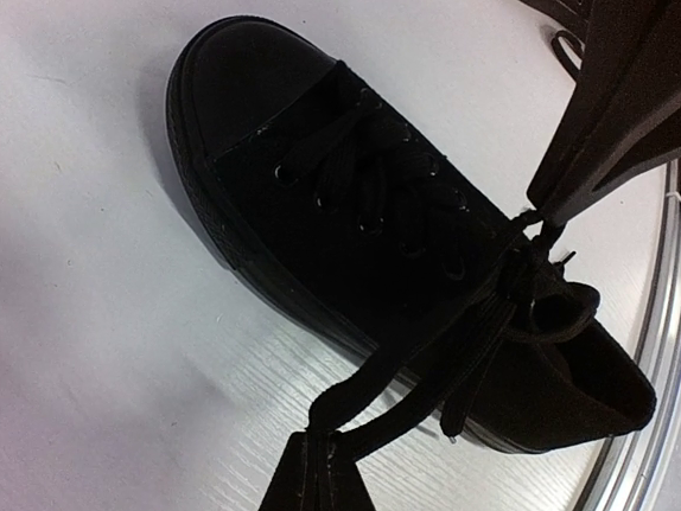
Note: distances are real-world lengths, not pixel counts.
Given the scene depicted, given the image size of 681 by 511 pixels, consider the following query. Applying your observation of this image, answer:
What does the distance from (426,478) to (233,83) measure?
184 mm

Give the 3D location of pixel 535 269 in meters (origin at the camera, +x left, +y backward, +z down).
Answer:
(-0.061, -0.117, 0.005)

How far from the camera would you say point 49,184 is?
131 mm

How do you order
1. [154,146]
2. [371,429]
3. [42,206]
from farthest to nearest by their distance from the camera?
[154,146]
[42,206]
[371,429]

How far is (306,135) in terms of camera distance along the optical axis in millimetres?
132

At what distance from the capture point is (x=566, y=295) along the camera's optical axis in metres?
0.134

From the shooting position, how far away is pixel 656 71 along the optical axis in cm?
6.6

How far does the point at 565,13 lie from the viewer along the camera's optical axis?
31.3cm

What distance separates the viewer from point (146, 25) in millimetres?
162

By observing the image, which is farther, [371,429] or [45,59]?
[45,59]

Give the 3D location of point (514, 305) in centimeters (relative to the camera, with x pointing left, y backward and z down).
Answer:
(-5.5, -11.9, 1.6)

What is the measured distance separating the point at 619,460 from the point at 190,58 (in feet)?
1.103

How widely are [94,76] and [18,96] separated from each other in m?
0.038

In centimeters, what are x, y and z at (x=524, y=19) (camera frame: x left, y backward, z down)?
(-17.4, -30.3, -21.5)

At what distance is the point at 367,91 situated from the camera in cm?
14.4

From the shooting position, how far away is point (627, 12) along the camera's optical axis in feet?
0.219

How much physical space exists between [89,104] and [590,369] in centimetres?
24.4

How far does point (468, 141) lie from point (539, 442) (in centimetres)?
16.6

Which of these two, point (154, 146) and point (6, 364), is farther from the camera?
point (154, 146)

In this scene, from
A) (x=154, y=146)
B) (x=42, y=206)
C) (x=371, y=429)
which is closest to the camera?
(x=371, y=429)

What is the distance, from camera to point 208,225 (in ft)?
0.461

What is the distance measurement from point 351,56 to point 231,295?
0.145m
